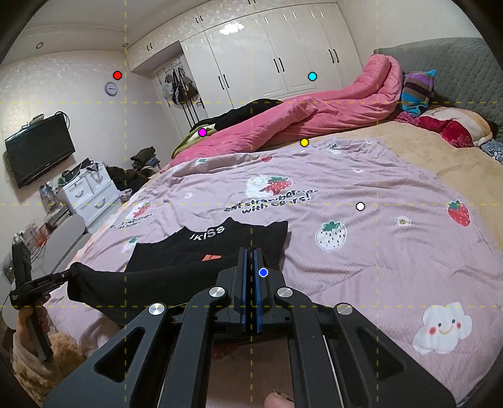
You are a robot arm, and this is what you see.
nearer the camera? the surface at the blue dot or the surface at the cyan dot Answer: surface at the blue dot
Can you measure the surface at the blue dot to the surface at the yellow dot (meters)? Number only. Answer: 0.91
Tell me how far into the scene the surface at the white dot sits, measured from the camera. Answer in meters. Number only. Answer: 0.35
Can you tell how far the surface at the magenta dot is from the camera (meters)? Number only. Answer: 1.26
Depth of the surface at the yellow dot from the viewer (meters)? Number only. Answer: 0.89
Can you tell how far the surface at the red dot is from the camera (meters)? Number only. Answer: 1.88
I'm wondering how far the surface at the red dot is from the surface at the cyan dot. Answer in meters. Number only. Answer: 2.87
